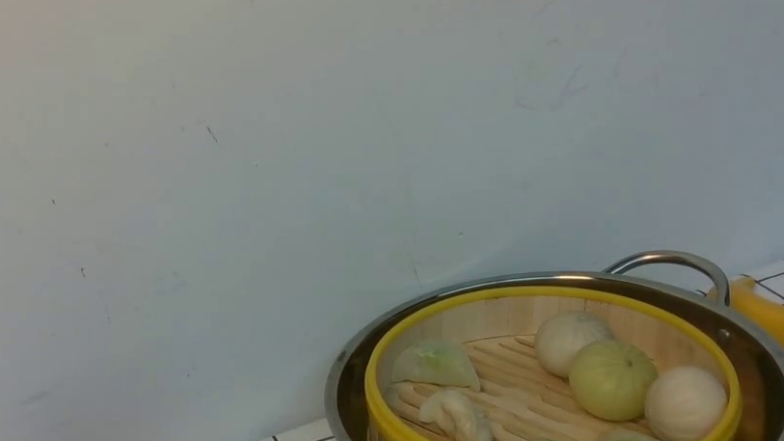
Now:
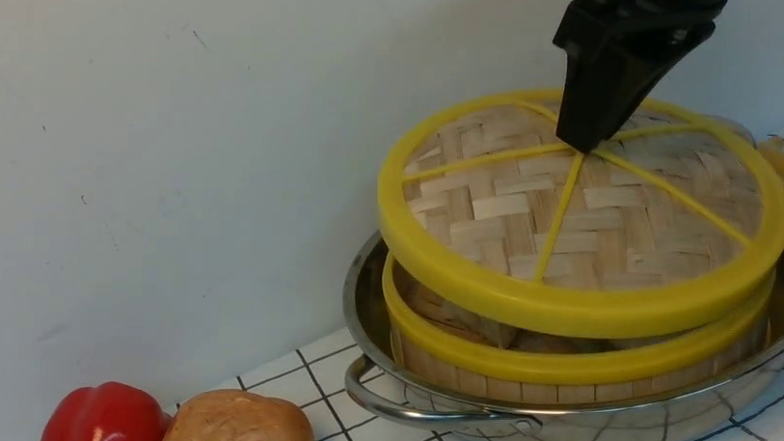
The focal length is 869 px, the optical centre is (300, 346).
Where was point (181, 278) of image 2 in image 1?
[168, 356]
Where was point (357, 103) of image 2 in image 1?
[355, 207]
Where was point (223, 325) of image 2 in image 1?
[203, 406]
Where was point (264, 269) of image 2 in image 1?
[250, 355]
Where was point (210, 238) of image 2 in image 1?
[201, 321]
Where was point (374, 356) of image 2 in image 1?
out of view
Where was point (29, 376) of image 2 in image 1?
[5, 439]
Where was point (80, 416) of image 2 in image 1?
out of view
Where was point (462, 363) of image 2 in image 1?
out of view
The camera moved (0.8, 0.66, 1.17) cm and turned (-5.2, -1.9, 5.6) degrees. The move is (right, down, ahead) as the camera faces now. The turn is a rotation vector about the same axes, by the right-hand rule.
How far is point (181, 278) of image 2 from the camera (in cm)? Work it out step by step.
Match in image 1: (168, 356)
Lens distortion: small
With the camera's turn undone = (168, 356) rotated by (5.2, 1.9, -5.6) degrees = (195, 289)
Disparity in x = 195 − 181 = 14 px
Pixels from centre = 195 − 300 = -105 px
Depth = (focal length × move right − pixels from centre × move ahead) / disparity = (869 × 0.8 − (-105) × 1.17) / 14 = (695.2 − (-122.85)) / 14 = 818.05 / 14 = 58.4 cm
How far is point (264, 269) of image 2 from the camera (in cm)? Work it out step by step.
Match in image 1: (250, 355)
Lens distortion: small
With the camera's turn undone = (250, 355) rotated by (5.2, 1.9, -5.6) degrees = (276, 280)
Disparity in x = 276 − 264 = 12 px
Pixels from centre = 276 − 300 = -24 px
Depth = (focal length × move right − pixels from centre × move ahead) / disparity = (869 × 0.8 − (-24) × 1.17) / 12 = (695.2 − (-28.08)) / 12 = 723.28 / 12 = 60.3 cm
